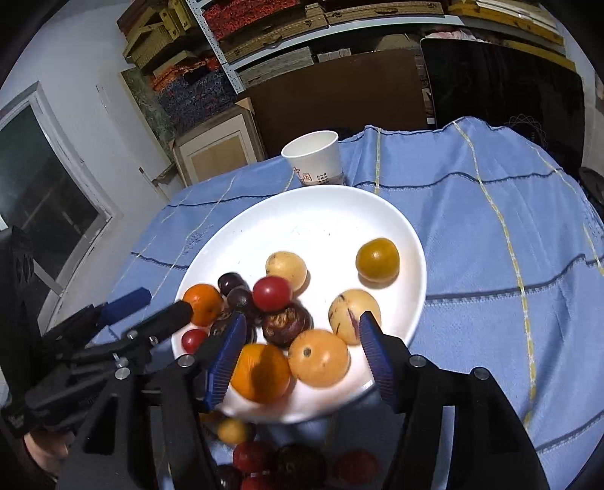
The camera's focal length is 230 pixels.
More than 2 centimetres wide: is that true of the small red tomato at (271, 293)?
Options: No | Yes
Yes
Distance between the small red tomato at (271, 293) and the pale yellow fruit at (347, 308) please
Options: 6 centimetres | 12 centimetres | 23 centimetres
6 centimetres
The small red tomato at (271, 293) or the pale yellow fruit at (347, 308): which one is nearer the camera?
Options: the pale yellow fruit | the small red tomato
the pale yellow fruit
